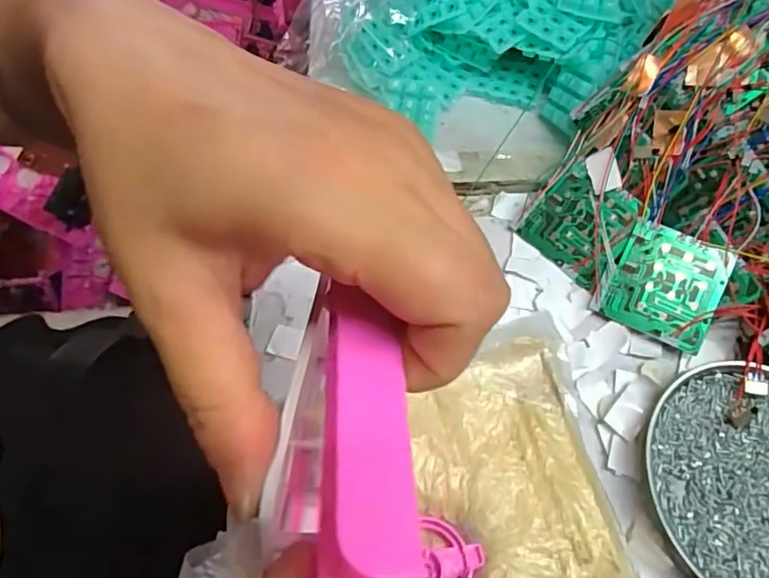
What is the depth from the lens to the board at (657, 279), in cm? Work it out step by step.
Edge pixels: (598, 233), (727, 286)
Real span across the line of sight ≈ 9.4 cm
Span in pixels = √((727 − 598)² + (286 − 233)²) = 139 px
Focal length ≈ 570 px
Distance = focal length × real span / span in pixels = 570 × 9.4 / 139 = 38.5 cm
